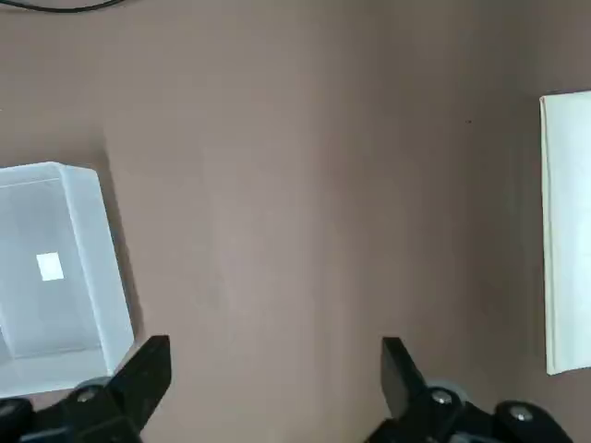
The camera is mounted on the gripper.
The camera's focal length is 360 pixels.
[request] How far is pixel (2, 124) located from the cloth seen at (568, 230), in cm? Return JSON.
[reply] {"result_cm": 92.4}
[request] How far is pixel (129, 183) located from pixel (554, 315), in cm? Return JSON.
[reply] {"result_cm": 74.3}
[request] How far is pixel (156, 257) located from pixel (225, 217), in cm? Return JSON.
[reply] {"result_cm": 13.4}
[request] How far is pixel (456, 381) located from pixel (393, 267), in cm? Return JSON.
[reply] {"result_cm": 24.0}
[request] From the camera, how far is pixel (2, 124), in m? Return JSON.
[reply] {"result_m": 0.555}
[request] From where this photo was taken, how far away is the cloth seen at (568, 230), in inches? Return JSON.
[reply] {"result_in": 23.1}
